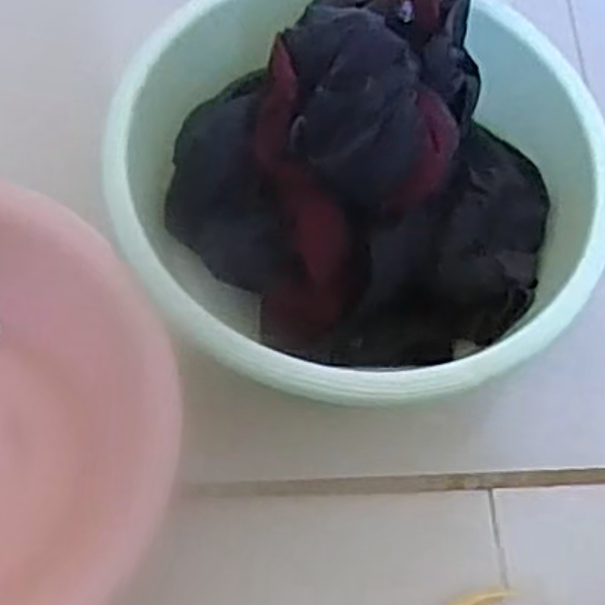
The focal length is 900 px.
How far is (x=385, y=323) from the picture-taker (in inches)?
27.56

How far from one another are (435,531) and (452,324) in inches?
6.30

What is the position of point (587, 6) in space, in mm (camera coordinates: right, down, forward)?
(272, -280, 907)

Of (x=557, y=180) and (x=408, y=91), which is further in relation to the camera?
(x=557, y=180)

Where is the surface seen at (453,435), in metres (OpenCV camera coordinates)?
(0.117, 0.105, 0.700)

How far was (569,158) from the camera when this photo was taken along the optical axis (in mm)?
683

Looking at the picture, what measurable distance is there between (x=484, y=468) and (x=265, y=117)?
1.032ft

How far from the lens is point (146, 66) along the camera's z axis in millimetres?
659

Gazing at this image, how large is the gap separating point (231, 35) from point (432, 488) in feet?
1.240

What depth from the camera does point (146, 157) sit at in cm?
66.8

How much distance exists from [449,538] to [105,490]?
0.265 m

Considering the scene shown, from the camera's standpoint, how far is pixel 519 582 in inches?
26.94

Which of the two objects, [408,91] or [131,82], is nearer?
[408,91]

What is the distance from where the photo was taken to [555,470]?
70.9 cm

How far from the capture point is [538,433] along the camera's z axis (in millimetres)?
713

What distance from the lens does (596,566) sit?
702mm

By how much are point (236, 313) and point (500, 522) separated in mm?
262

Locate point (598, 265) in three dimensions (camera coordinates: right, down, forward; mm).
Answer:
(201, -23, 630)

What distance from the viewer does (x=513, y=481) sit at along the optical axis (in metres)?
0.705

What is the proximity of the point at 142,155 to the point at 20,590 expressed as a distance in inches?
12.47
